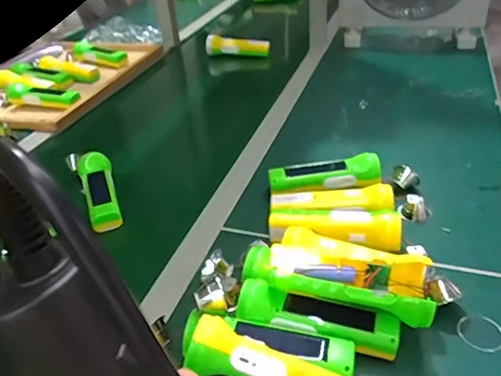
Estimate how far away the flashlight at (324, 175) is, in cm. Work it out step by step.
Edges: (269, 186), (381, 166)
True size ≈ 17.1 cm
Size in pixels = √((381 − 269)² + (186 − 166)²) = 114 px
Focal length ≈ 480 px
Distance from the camera = focal length × true size / size in pixels = 480 × 17.1 / 114 = 72.0 cm
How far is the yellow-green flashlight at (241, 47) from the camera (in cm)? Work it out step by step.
Edges: (205, 45), (270, 46)
True size ≈ 18.0 cm
Size in pixels = √((270 − 205)² + (46 − 45)²) = 65 px
Distance from the camera = focal length × true size / size in pixels = 480 × 18.0 / 65 = 132.9 cm
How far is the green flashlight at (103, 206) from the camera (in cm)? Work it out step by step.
Edges: (89, 151), (111, 230)
True size ≈ 12.8 cm
Size in pixels = √((111 − 89)² + (230 − 151)²) = 82 px
Distance from the camera = focal length × true size / size in pixels = 480 × 12.8 / 82 = 74.9 cm
